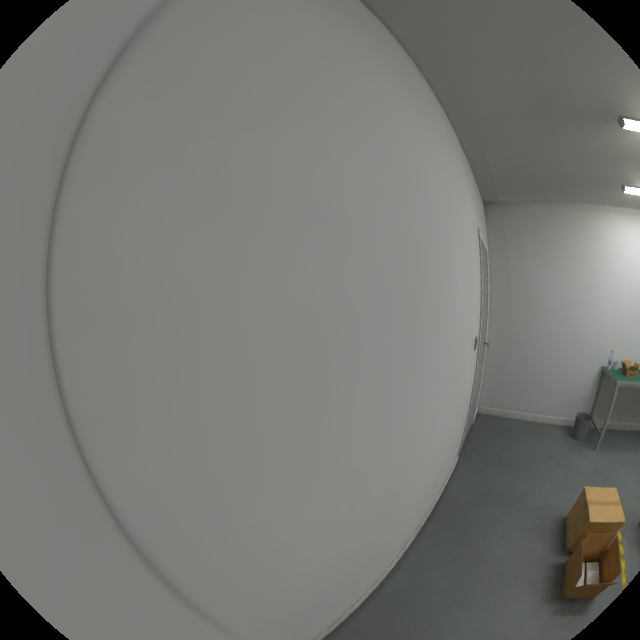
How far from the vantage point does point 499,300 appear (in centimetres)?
241.0

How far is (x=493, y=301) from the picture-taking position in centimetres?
246.6

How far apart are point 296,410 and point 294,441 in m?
0.040

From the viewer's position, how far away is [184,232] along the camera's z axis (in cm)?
16.0

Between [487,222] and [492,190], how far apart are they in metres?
0.525

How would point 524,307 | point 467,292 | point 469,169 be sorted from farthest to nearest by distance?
point 524,307
point 469,169
point 467,292

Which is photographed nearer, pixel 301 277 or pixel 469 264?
pixel 301 277

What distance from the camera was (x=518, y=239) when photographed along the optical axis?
2.144 meters

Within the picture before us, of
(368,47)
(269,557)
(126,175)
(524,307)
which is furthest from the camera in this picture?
(524,307)

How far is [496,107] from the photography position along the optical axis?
0.798 metres

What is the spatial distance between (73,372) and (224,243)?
156 mm

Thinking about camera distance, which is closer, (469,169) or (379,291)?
(379,291)

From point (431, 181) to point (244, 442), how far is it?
0.779m

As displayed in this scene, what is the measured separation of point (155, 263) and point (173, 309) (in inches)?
1.46

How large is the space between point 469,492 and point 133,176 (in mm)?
2326

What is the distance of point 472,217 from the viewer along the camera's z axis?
131.5 cm

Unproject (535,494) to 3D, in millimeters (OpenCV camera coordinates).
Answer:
(1721, 1394, 1042)

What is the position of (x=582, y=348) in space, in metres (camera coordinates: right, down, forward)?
(3.052, 0.331, 1.652)

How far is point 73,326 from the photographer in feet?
0.338

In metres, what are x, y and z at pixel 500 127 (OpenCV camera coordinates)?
(1.227, -1.309, 0.967)

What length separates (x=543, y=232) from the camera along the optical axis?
6.227 feet

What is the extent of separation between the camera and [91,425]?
0.109 meters

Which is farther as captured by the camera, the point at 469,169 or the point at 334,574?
the point at 469,169
